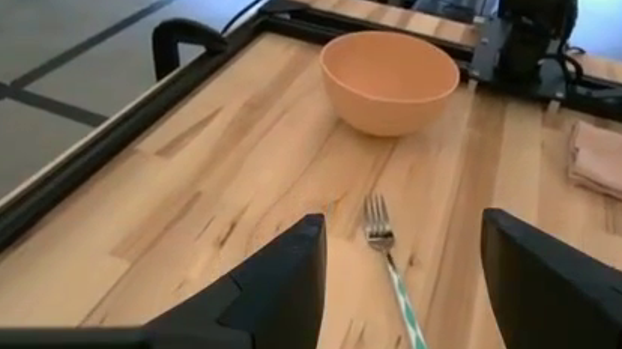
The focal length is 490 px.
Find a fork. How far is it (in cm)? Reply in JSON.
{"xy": [379, 235], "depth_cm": 42.9}
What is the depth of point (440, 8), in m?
2.491
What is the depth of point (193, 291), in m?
0.367
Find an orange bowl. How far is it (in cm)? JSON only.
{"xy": [389, 74], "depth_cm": 58.5}
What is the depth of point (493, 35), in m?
0.710
